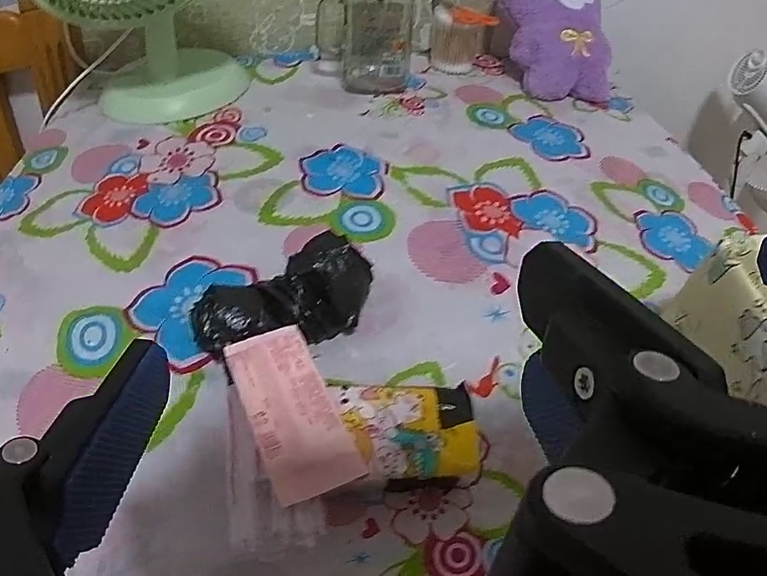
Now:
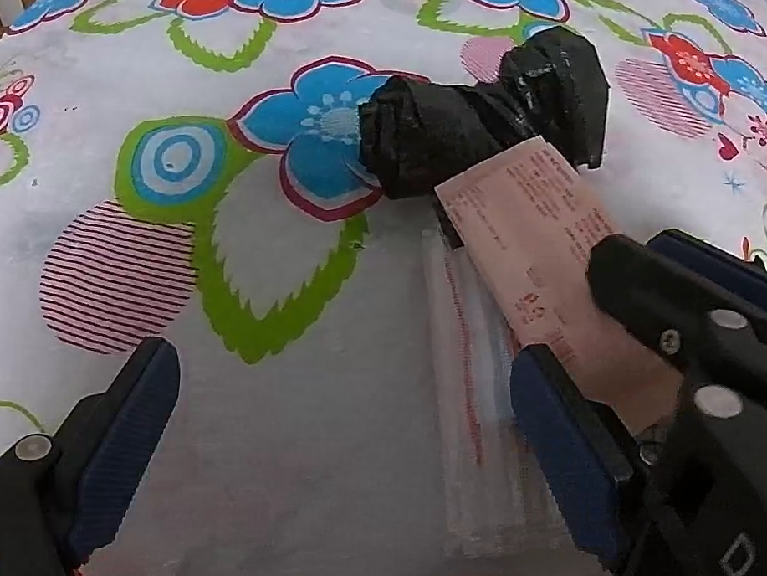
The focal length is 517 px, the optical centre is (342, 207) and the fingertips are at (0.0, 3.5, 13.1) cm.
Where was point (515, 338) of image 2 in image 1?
[254, 436]
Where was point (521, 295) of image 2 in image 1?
[256, 412]
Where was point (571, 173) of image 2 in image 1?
[305, 348]
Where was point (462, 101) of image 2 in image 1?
[257, 296]
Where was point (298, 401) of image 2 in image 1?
[158, 478]
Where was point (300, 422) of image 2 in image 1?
[158, 489]
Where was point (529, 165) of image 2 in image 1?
[281, 341]
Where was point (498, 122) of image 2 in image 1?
[278, 307]
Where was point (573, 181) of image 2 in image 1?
[304, 353]
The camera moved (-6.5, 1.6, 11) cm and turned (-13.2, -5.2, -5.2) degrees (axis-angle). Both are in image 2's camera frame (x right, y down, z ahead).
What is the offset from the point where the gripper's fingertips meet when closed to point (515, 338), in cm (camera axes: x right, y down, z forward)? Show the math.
Same point in image 1: (254, 436)
Lens distortion: too large to triangulate
Estimated depth ≈ 14.5 cm
Right of the camera ≈ 5.2 cm
Down from the camera ≈ 3.9 cm
Offset = (right, down, depth) - fingertips = (5.2, 3.9, 14.5) - (0.0, 3.5, 13.1) = (5.2, 0.4, 1.4) cm
Between the fingers? no
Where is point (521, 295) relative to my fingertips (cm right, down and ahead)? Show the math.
Same point in image 1: (256, 412)
Lens distortion: too large to triangulate
Estimated depth ≈ 12.6 cm
Right of the camera ≈ 4.6 cm
Down from the camera ≈ 2.2 cm
Offset = (right, down, depth) - fingertips = (4.6, 2.2, 12.6) - (0.0, 3.5, 13.1) = (4.6, -1.3, -0.5) cm
Between the fingers? maybe
